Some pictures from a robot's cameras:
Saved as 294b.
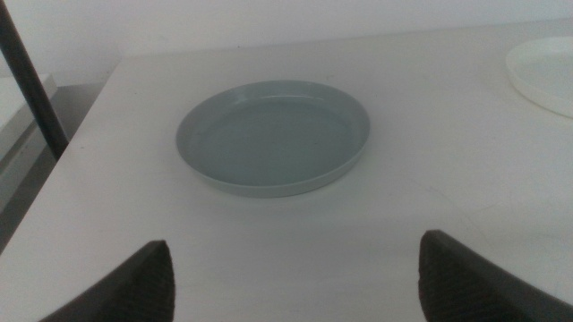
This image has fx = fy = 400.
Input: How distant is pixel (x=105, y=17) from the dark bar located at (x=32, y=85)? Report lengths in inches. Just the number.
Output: 9.1
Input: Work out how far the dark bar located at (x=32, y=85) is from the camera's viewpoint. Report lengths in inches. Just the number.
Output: 15.0
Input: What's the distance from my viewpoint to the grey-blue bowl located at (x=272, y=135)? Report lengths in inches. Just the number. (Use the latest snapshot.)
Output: 16.1
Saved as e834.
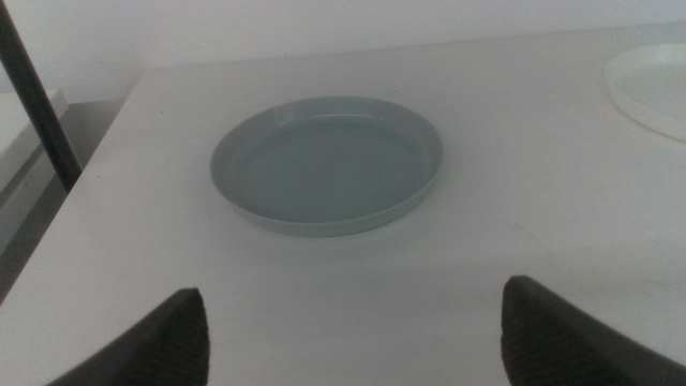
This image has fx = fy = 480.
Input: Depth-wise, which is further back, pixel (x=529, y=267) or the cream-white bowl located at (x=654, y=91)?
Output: cream-white bowl located at (x=654, y=91)
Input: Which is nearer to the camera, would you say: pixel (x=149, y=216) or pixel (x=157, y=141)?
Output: pixel (x=149, y=216)
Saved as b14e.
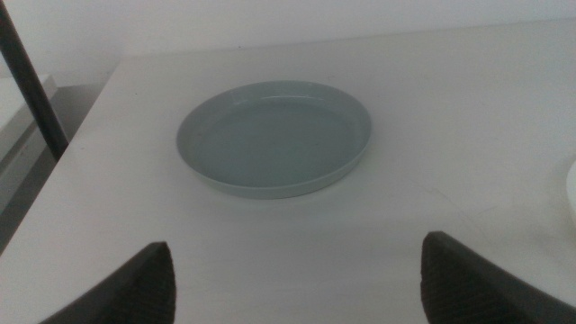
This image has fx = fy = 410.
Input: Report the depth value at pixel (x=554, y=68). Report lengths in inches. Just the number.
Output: 19.3
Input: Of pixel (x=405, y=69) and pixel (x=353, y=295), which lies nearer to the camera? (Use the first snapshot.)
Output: pixel (x=353, y=295)
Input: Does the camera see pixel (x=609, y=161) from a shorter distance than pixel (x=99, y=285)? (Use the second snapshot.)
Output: No
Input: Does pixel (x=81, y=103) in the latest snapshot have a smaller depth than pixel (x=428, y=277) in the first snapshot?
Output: No
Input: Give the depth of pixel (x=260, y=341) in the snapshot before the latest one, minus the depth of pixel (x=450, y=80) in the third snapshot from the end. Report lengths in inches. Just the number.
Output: -8.6
